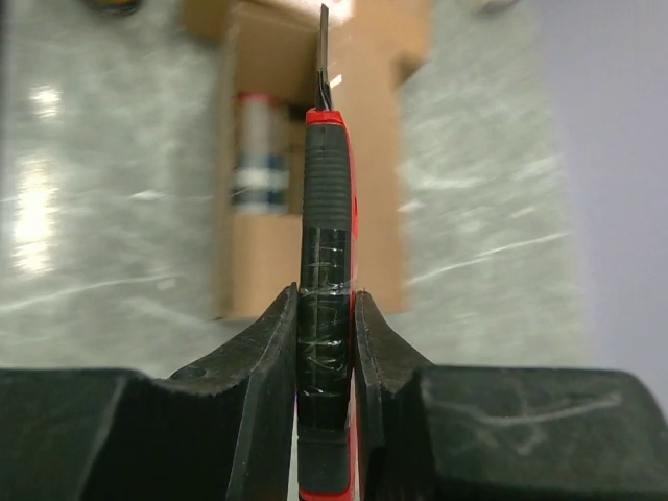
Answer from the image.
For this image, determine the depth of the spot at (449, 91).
about 22.5in
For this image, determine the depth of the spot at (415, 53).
about 17.1in
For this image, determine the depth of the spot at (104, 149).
about 15.1in
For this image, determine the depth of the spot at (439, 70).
about 22.5in
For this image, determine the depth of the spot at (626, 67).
about 22.0in
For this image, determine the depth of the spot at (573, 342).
about 22.9in
